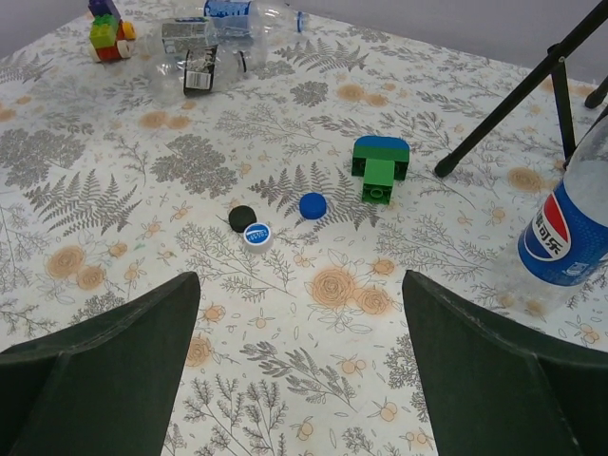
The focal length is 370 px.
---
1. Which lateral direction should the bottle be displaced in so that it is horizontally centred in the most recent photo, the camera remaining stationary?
Left
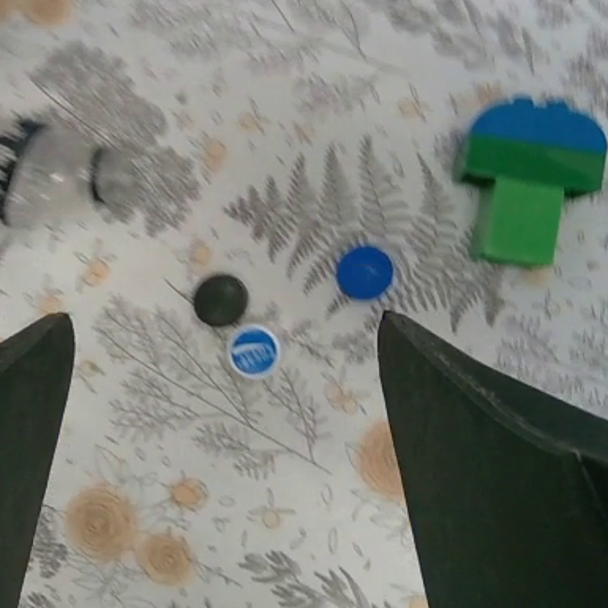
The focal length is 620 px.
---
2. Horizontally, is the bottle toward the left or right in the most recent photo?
Left
